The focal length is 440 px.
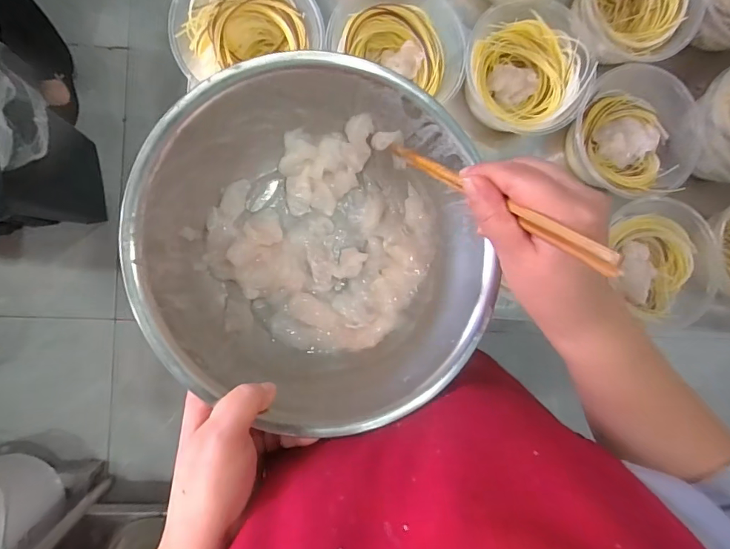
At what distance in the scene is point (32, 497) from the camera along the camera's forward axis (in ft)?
3.489

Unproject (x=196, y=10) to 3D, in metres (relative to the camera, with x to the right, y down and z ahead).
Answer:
(-0.195, -0.304, 0.494)

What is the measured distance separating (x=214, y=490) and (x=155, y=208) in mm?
190

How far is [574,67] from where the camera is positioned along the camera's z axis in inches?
21.96

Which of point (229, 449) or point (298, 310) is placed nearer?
point (229, 449)

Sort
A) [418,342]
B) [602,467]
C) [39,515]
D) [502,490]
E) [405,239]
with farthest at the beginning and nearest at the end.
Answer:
[39,515]
[405,239]
[418,342]
[602,467]
[502,490]

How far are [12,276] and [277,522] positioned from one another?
1.388 metres

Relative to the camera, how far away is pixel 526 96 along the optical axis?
58.9 cm

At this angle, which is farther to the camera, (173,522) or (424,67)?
(424,67)

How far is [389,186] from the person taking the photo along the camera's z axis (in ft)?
1.408

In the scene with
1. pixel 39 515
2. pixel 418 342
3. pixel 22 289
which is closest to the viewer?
pixel 418 342

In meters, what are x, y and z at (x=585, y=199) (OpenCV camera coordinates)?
(0.126, -0.043, 0.253)

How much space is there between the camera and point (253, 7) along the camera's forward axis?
505mm

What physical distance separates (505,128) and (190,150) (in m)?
0.394

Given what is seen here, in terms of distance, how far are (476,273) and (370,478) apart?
0.190m

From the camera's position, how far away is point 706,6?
559 mm

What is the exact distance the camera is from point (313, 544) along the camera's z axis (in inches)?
9.61

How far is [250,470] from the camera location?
281 mm

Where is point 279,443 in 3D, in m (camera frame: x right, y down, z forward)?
(-0.064, 0.126, 0.325)

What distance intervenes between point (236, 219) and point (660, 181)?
55.6cm

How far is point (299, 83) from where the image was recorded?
0.337m

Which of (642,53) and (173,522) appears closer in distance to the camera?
(173,522)

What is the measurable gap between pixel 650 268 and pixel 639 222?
0.226ft
